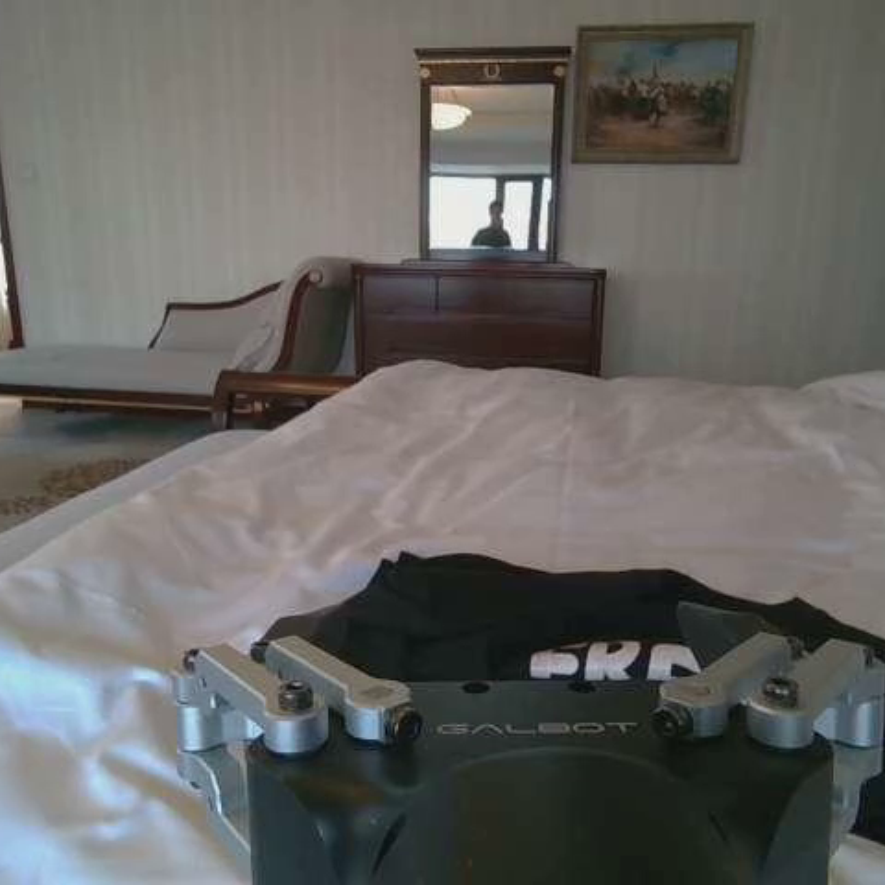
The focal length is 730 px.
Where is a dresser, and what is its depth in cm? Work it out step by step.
Pixel: (502, 314)
Opposite edges: (356, 318), (601, 318)
Size in pixels = 601 - 356 = 245 px
Actual size ≈ 111.6 cm
Depth = focal length · actual size / size in pixels = 730 · 111.6 / 245 = 332.5 cm
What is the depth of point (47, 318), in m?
4.07
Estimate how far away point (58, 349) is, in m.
3.78
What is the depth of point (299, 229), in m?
3.75
